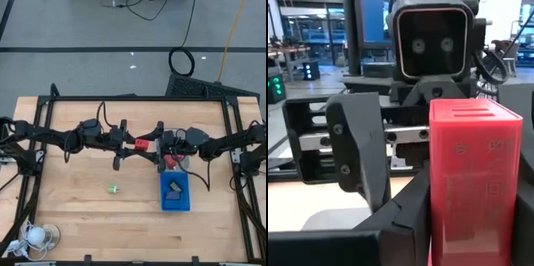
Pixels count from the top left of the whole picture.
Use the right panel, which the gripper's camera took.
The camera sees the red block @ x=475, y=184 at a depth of 66 millimetres.
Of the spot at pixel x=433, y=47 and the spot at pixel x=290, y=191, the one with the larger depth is the spot at pixel x=290, y=191.
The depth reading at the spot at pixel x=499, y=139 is 63 millimetres.
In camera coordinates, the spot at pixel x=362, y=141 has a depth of 115 millimetres.
